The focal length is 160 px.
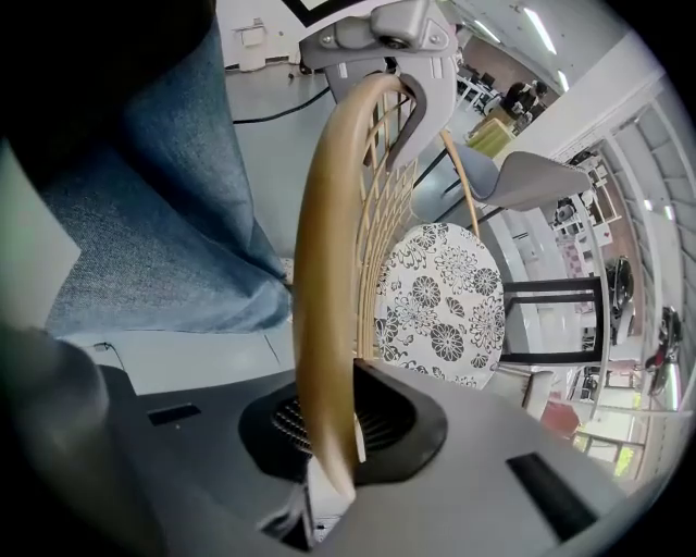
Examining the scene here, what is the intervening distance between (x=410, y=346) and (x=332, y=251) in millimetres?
279

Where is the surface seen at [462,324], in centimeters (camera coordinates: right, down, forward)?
(26.3, 10.7, 32.9)

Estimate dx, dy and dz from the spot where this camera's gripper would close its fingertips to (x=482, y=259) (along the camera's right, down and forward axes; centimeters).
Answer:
(35.2, -10.3, 24.9)

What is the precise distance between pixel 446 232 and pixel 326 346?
387 mm

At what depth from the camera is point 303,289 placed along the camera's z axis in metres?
0.074

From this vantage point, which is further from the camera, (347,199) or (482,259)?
(482,259)

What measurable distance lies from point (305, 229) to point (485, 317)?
0.459m

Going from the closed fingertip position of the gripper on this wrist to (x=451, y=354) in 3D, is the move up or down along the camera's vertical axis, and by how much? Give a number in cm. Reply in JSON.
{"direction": "down", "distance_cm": 10.6}

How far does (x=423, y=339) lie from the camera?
29.8cm

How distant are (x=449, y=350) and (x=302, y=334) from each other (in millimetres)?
349

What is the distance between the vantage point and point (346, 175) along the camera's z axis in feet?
0.240

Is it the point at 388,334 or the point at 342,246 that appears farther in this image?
the point at 388,334

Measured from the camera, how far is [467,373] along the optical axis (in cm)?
27.6

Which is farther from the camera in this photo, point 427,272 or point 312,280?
point 427,272

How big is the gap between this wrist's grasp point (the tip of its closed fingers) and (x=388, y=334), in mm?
192

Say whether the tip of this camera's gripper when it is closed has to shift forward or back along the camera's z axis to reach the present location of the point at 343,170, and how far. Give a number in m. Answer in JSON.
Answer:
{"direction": "back", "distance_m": 0.034}

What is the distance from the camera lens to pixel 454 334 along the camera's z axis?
319 mm

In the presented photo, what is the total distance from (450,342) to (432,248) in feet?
0.691

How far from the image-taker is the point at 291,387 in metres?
0.077

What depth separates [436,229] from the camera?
34.0 centimetres

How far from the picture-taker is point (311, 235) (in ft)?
0.241

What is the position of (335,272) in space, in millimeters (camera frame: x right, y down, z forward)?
(-6, -3, 72)

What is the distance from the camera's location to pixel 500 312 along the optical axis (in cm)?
32.8

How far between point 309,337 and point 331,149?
0.095 metres

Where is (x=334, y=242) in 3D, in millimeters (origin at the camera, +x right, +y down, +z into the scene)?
(-7, -16, 73)
